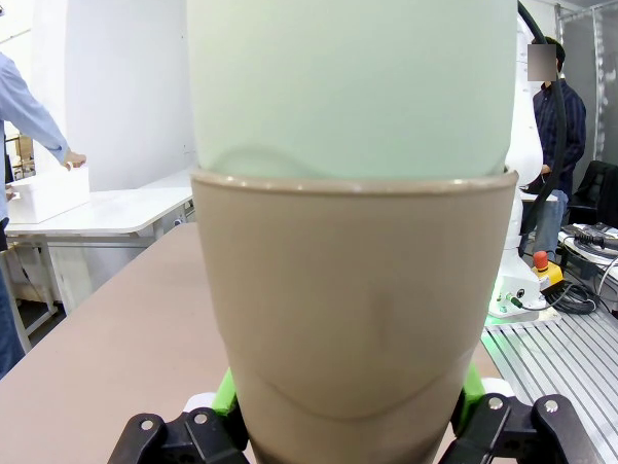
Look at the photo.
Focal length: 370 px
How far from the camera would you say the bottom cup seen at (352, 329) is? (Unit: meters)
0.07
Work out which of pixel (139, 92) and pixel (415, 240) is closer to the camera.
pixel (415, 240)
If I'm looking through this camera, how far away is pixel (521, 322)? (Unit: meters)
0.72
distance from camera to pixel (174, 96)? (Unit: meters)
2.87
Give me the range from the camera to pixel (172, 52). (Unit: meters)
2.73
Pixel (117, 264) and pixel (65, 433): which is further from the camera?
pixel (117, 264)
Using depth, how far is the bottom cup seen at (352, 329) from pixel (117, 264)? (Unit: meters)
2.31
